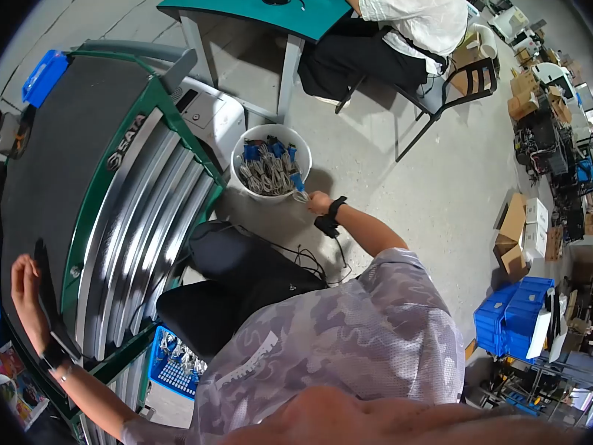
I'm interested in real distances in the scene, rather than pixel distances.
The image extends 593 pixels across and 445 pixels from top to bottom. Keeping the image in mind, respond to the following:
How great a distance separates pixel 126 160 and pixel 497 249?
7.066ft

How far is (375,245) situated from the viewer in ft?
1.494

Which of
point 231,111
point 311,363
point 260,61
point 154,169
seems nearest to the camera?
point 311,363

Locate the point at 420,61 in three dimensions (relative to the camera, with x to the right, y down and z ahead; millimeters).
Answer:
(467, -626, 619)

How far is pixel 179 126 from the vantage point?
0.398m

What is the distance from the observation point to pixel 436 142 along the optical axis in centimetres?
131.6

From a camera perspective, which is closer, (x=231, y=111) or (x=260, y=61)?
(x=231, y=111)

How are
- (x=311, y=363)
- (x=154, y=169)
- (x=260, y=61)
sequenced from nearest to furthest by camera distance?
(x=311, y=363)
(x=154, y=169)
(x=260, y=61)

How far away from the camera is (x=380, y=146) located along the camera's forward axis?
1232mm

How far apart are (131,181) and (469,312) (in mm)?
2138

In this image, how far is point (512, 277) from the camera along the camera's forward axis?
119.8cm

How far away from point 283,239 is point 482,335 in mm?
1791

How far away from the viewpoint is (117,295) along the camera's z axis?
0.443 m

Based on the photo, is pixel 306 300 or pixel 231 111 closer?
pixel 306 300

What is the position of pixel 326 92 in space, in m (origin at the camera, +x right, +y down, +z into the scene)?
(0.159, -0.727, 1.118)

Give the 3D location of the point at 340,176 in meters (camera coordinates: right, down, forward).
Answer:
(0.239, -0.251, 1.207)

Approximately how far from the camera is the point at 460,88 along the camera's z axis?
4.494ft

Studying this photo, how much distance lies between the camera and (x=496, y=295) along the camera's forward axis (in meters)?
1.231

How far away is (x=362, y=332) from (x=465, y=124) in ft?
6.648

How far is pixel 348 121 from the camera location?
1218 millimetres

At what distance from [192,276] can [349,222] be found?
0.902 metres

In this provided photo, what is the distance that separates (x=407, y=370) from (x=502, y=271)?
6.463 feet
